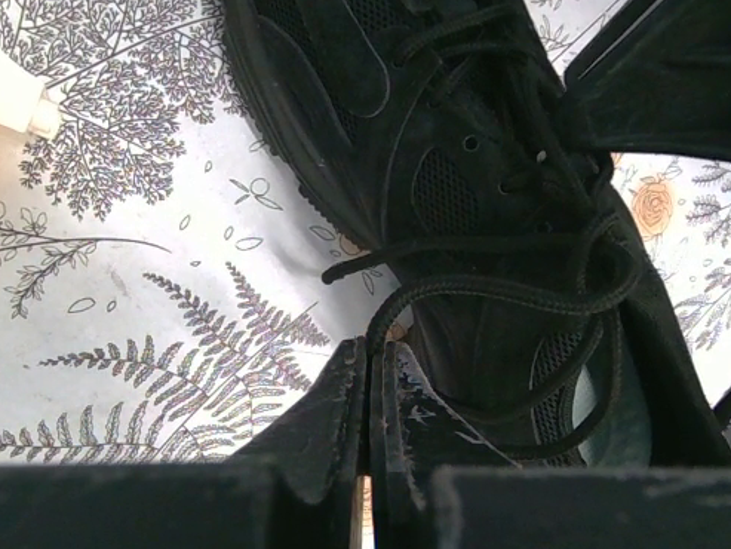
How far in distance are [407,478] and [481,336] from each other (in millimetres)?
121

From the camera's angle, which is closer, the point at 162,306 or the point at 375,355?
the point at 375,355

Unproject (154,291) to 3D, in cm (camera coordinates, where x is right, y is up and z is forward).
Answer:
(-7.3, -0.6, 22.3)

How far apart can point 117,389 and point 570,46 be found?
235 millimetres

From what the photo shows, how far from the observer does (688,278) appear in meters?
0.32

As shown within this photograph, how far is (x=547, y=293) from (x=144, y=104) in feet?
0.48

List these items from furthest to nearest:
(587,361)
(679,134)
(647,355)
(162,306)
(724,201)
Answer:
(724,201)
(162,306)
(647,355)
(587,361)
(679,134)

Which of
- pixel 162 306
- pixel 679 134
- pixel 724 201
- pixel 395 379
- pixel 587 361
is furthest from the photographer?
pixel 724 201

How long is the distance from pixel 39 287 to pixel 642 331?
194 mm

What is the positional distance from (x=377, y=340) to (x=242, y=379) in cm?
11.3

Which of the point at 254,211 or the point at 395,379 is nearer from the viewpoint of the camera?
the point at 395,379

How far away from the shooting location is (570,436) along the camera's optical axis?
18.8cm

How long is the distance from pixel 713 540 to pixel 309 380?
0.22 m

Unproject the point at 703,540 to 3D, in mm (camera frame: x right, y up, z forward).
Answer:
(16, -13, 30)

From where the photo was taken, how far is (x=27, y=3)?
0.666ft

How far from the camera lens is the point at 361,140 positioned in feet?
0.61

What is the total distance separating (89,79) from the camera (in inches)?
8.31

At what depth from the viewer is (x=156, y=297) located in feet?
0.73

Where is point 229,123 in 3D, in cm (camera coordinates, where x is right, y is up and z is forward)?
(-4.8, 5.4, 22.9)

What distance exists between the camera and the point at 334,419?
92mm

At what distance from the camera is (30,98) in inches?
6.99

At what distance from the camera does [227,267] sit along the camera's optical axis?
0.23 m

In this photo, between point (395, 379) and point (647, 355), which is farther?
point (647, 355)
